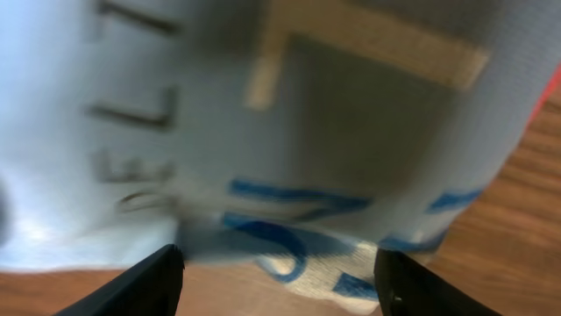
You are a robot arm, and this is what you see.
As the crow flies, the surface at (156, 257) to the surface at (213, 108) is 5.2 cm.
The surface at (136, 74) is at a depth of 9.9 cm.
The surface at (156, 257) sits 8.0 cm from the camera.
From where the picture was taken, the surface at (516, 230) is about 10.6 cm away.
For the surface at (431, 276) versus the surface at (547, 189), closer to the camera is the surface at (431, 276).
